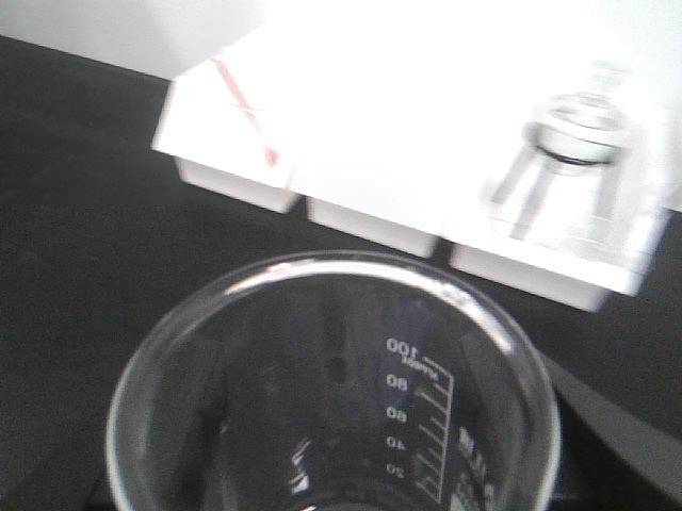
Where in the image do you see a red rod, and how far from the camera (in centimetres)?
(245, 109), 61 centimeters
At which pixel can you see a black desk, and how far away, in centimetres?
(75, 202), 55 centimeters
